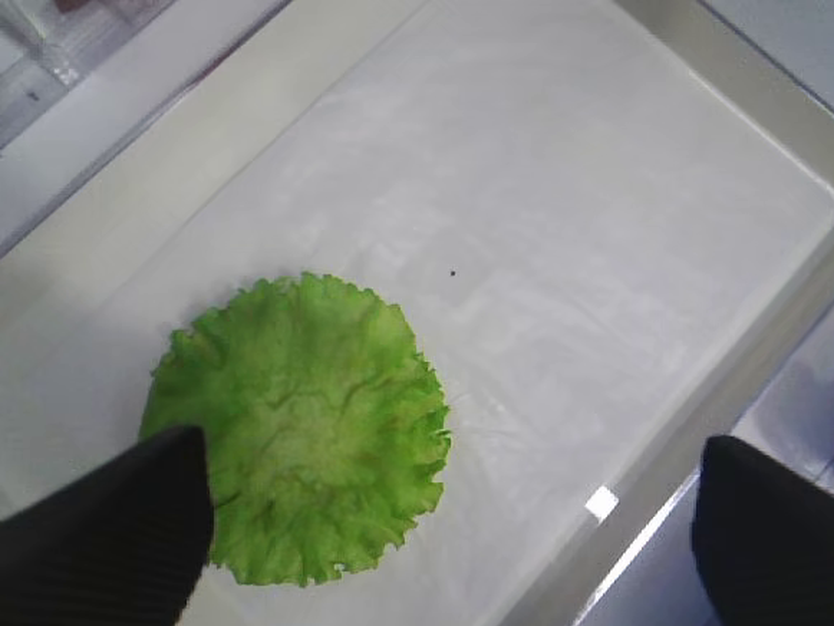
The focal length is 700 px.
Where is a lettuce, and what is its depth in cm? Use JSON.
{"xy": [310, 388], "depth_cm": 27.0}
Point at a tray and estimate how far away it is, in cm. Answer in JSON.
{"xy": [646, 211], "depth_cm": 31.2}
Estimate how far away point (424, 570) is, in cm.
27.8
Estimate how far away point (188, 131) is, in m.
0.293
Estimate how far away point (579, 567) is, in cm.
27.7
